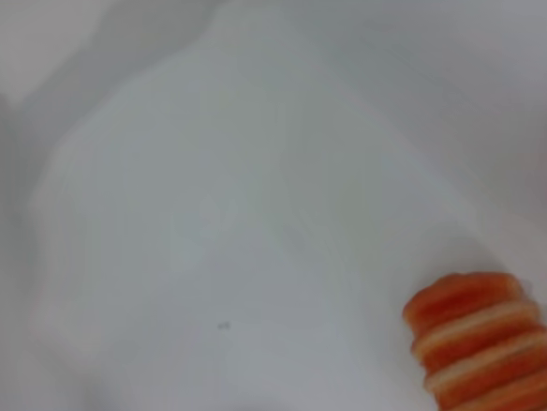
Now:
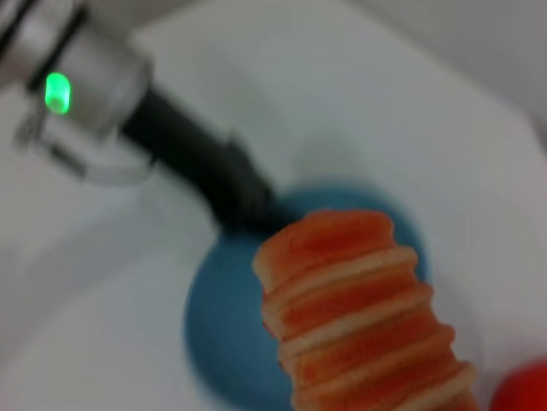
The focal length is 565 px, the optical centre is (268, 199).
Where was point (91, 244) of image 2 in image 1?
[117, 47]
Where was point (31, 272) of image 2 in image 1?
[63, 87]
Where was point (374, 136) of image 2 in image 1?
out of view
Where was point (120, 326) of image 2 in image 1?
[165, 126]
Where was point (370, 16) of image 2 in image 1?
out of view
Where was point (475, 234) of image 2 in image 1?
out of view
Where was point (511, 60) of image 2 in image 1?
out of view
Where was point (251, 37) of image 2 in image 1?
out of view
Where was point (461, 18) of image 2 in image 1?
out of view
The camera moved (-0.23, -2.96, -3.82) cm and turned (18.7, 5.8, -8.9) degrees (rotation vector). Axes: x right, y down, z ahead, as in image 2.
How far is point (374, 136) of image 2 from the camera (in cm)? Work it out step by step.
Match in image 1: out of view, so can't triangulate
Depth ≈ 49.9 cm
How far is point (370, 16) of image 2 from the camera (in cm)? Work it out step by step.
Match in image 1: out of view, so can't triangulate
Depth ≈ 61.7 cm
